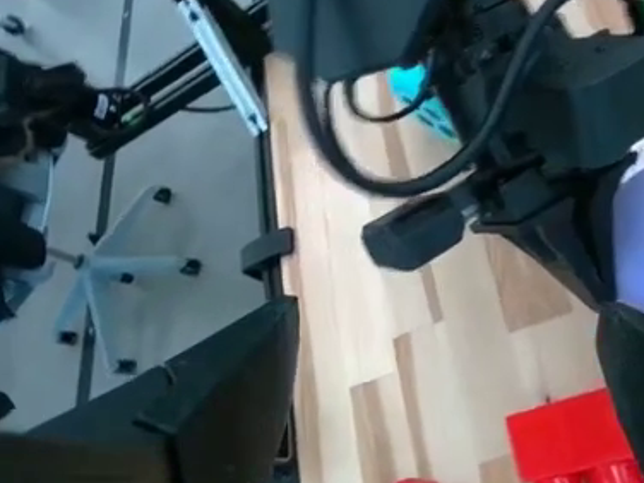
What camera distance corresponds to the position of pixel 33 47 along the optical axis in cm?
344.4

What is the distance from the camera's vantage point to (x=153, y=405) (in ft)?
0.221

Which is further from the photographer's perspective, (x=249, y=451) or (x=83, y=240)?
(x=83, y=240)

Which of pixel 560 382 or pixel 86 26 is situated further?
pixel 86 26

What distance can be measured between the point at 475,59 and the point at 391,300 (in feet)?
0.798

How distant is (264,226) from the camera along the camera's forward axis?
547mm

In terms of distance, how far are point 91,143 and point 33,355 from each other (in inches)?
66.62

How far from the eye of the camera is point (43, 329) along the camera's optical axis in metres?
2.193

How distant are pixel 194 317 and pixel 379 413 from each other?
1445 mm

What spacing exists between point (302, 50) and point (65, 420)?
6.09 inches

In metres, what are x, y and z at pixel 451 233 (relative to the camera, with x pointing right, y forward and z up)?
(0.054, 0.227, 0.003)

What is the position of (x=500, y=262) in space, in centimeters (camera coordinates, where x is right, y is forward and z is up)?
(12.9, 38.9, -1.6)

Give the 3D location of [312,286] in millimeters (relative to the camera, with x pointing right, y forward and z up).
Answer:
(-6, 486, -39)

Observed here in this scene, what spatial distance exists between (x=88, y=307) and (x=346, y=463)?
1785mm

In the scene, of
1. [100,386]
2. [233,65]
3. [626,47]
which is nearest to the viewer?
[626,47]

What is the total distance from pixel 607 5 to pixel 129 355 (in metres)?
1.794

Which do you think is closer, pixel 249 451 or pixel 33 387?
pixel 249 451

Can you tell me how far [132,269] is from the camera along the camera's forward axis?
1.920 m

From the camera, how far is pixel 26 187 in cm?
154.3

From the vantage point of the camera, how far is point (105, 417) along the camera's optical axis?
65 millimetres

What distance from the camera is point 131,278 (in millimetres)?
2032

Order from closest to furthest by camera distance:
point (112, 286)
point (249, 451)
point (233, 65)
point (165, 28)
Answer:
point (249, 451), point (233, 65), point (112, 286), point (165, 28)

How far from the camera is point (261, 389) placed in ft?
0.284
